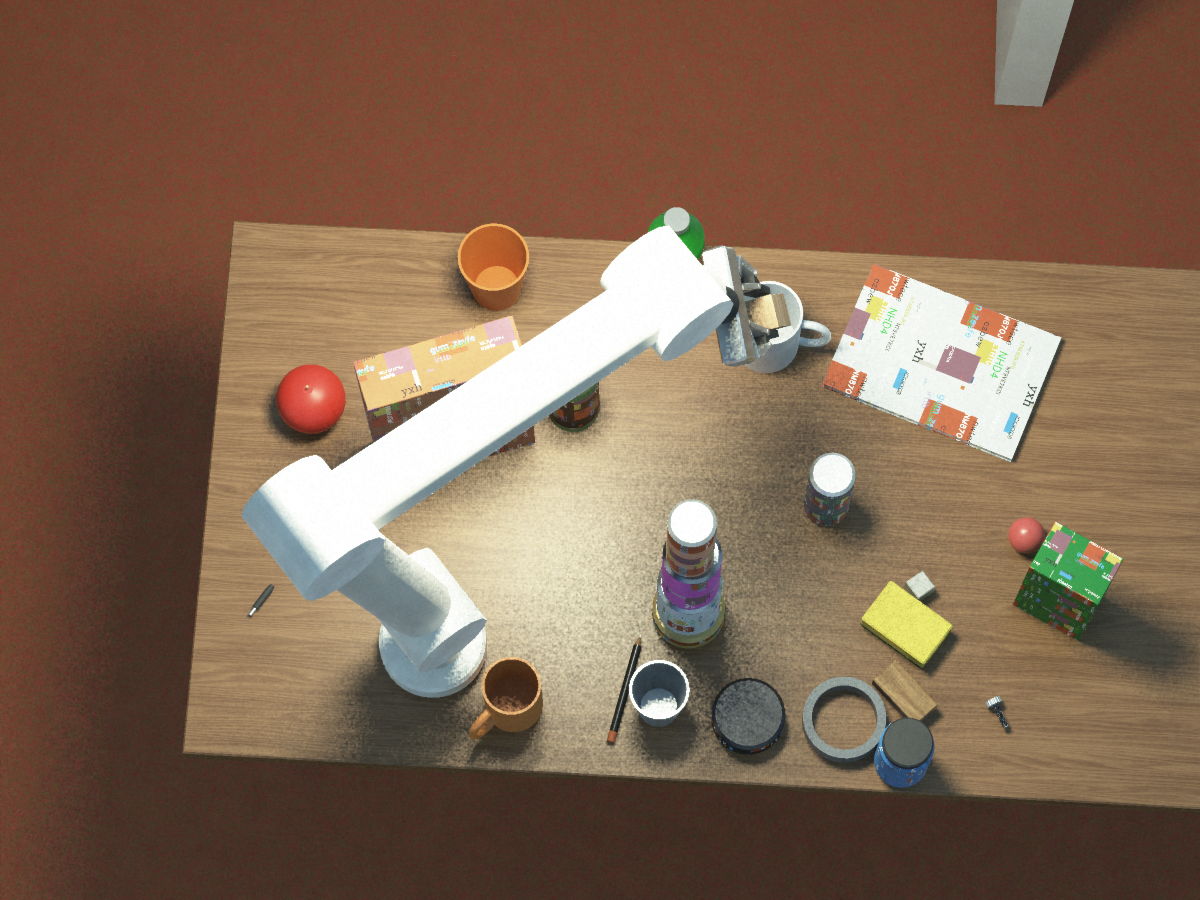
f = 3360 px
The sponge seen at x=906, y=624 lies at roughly 3.92 m from the camera.
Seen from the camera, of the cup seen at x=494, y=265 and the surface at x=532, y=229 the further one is the surface at x=532, y=229.
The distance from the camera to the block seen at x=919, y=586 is 3.94 m.
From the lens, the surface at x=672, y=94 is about 4.98 m away.
